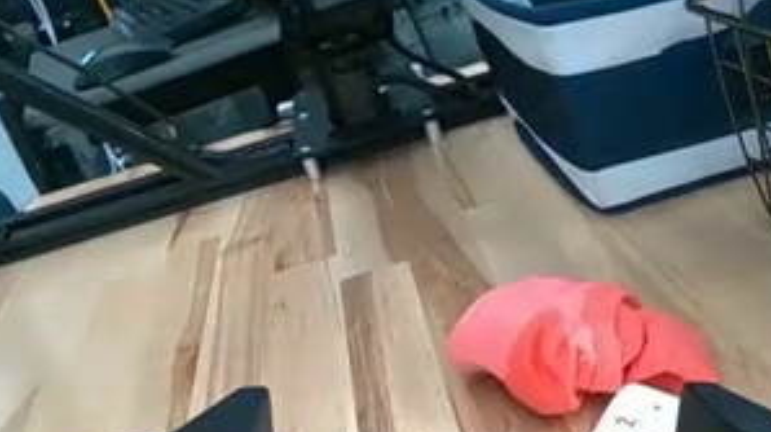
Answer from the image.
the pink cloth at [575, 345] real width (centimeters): 5.1
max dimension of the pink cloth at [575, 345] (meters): 0.094
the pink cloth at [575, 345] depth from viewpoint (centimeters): 33.9
